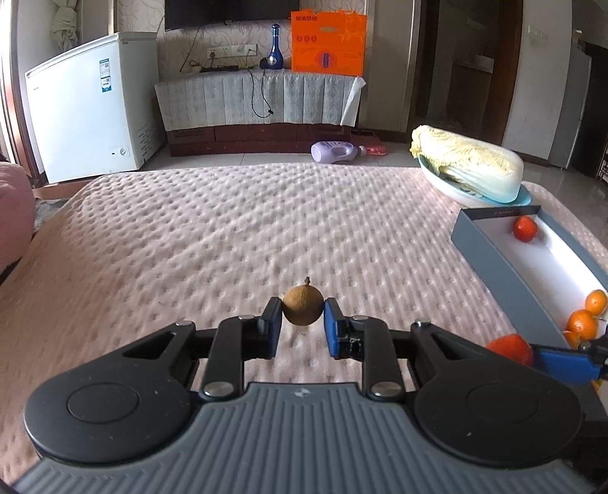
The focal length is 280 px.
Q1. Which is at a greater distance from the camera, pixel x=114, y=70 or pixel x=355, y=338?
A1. Pixel x=114, y=70

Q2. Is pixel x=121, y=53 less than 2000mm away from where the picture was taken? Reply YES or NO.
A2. YES

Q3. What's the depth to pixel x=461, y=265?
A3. 268mm

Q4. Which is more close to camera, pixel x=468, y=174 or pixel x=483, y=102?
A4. Pixel x=468, y=174

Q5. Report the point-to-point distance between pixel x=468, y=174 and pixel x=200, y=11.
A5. 1977mm

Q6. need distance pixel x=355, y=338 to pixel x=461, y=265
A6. 221mm

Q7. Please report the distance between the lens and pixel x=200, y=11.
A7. 1360mm

